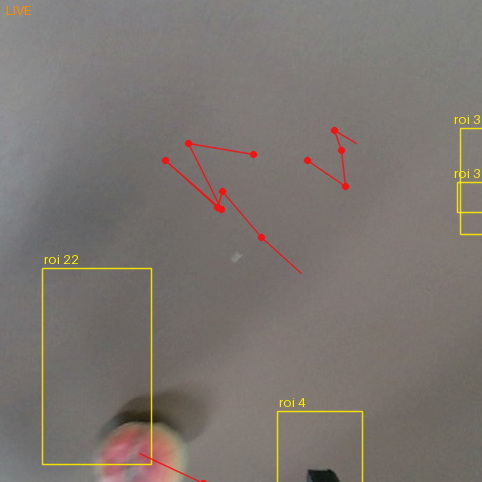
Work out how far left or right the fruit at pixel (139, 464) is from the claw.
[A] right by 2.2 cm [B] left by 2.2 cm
B
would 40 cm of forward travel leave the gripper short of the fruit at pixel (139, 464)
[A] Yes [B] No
B
